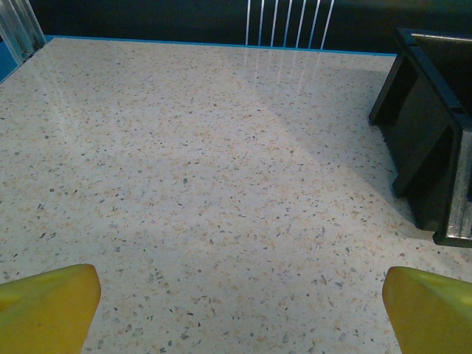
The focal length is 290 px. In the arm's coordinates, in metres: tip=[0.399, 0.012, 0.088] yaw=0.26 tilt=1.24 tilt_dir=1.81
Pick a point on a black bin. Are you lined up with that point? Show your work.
Black bin: at (422, 110)
Where the gripper would land if lowered straight down: (231, 346)
Gap right in the image ~ 0.126 m
Gap up in the image ~ 0.133 m
Image right, in the arm's axes = (cos(yaw), sin(yaw)) = (cos(0.26), sin(0.26)) = (0.966, 0.257)
Image up, in the arm's axes = (-sin(yaw), cos(yaw)) = (-0.257, 0.966)
Move = gap right * image right + gap up * image up = 0.126 * (0.966, 0.257) + 0.133 * (-0.257, 0.966) = (0.088, 0.161) m
Goal = tip + move = (0.399, 0.012) + (0.088, 0.161) = (0.487, 0.173) m
Length of the move = sqrt(0.088**2 + 0.161**2) = 0.183 m
Lined up (within 0.02 m)? 0.183 >= 0.02, so no
